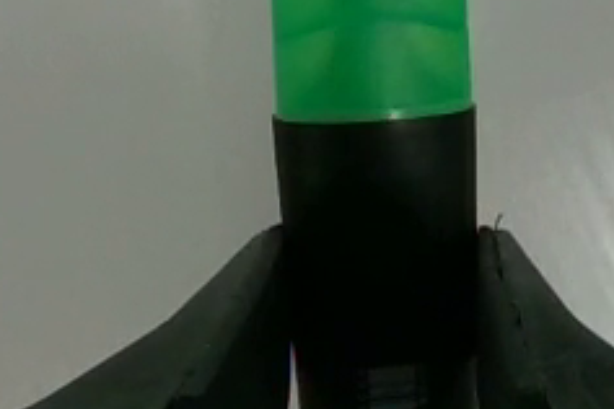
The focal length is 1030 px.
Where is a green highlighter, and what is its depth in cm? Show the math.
Pixel: (374, 94)
Edge pixels: (286, 239), (472, 232)
Size in pixels = sqrt((472 - 286)**2 + (239 - 232)**2) = 186 px
Real size ~ 2.5 cm
Distance from the camera = focal length * real size / size in pixels = 1030 * 2.5 / 186 = 13.8 cm
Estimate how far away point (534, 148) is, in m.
0.18
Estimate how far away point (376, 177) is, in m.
0.13
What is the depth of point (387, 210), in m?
0.13
